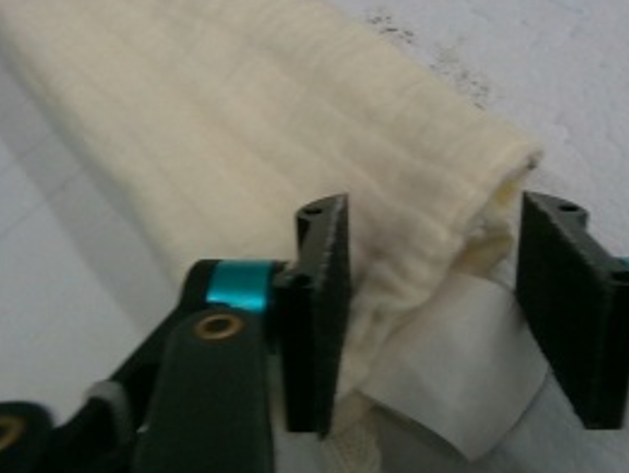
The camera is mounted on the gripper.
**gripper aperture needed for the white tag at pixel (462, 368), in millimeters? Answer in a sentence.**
From the image, the width of the white tag at pixel (462, 368) is estimated at 24 mm.

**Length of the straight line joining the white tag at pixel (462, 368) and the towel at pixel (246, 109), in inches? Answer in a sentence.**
The estimated distance from the towel at pixel (246, 109) to the white tag at pixel (462, 368) is 3.3 in.

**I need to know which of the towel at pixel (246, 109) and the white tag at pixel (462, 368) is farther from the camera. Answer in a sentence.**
Comparing how far the towel at pixel (246, 109) and the white tag at pixel (462, 368) are from the camera, the farther is the towel.

